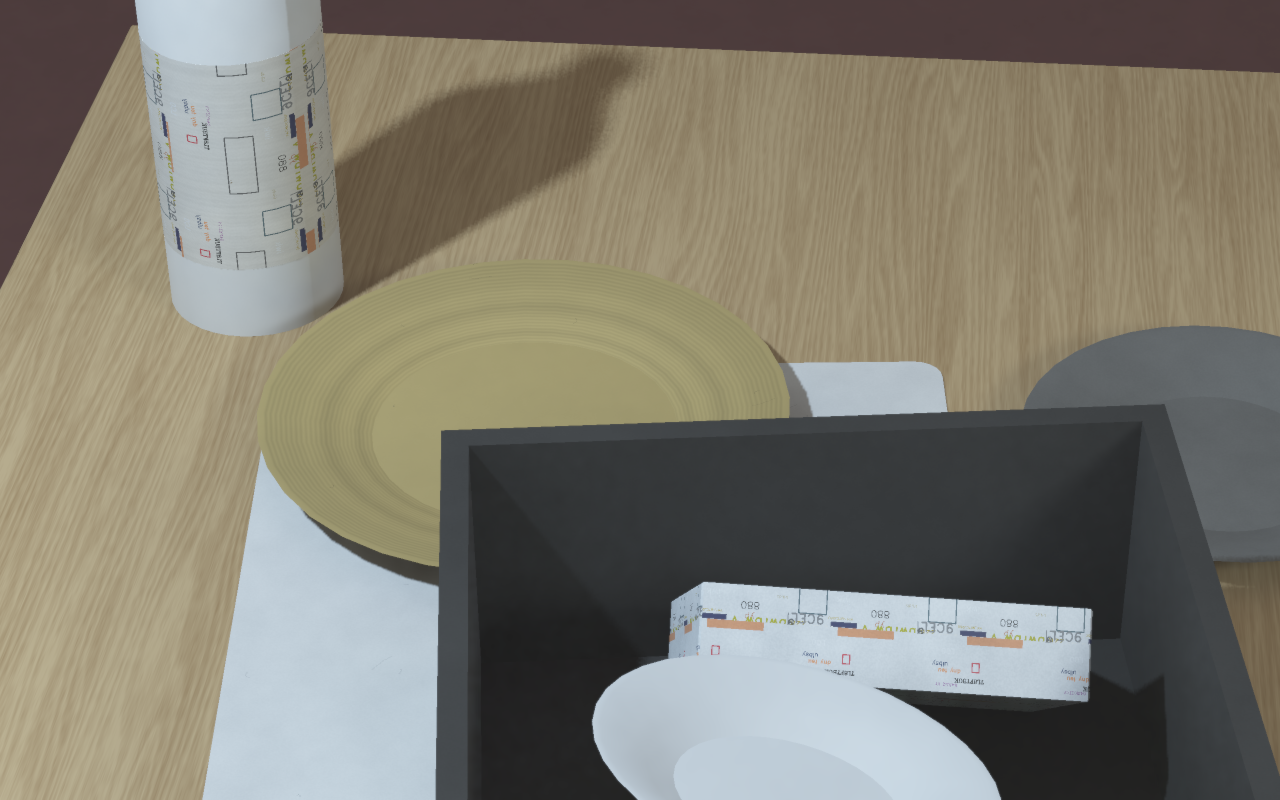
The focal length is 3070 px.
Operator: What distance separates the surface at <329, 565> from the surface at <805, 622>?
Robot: 0.9ft
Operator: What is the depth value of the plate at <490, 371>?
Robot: 4.9ft
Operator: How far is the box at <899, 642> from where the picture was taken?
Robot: 3.9ft
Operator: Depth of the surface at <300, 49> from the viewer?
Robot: 4.8ft
